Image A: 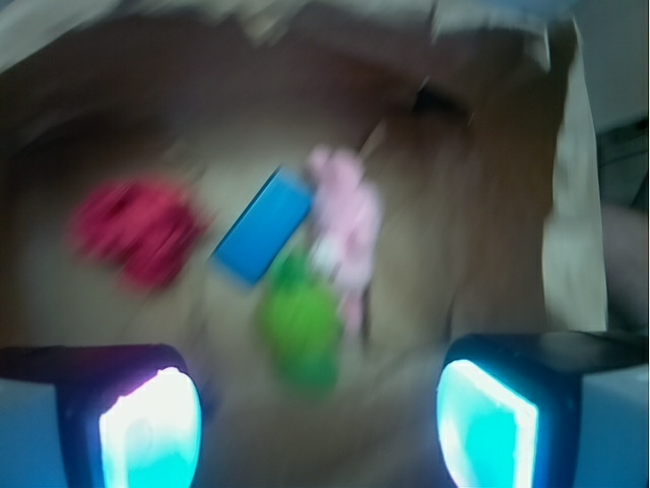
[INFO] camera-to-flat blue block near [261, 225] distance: 7.7 in
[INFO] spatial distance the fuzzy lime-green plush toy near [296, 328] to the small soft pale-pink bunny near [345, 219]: 2.6 in
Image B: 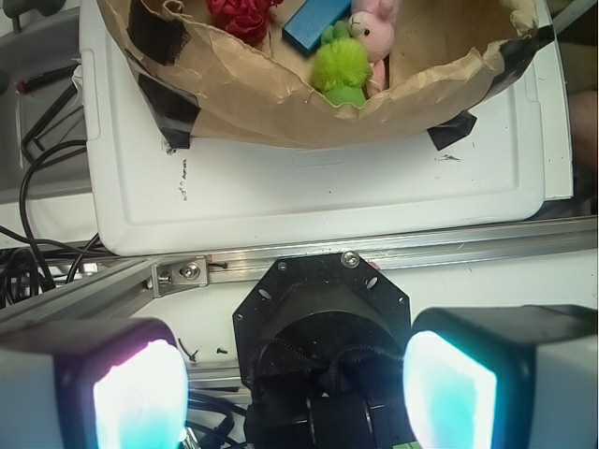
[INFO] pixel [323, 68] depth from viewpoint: 9.8 in
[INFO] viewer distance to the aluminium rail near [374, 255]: 11.5 in
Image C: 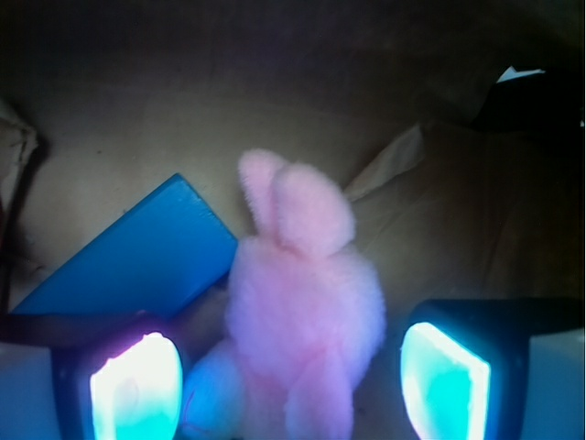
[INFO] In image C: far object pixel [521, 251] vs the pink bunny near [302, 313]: Pixel [521, 251]
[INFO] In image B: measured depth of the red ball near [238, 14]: 9.7 in
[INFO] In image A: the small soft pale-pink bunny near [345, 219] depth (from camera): 7.3 in
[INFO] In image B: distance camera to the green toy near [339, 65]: 9.6 in
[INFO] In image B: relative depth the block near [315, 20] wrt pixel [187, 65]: 4.0 in
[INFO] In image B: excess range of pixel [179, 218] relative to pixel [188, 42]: 6.1 in
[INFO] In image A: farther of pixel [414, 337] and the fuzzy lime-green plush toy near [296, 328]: Pixel [414, 337]
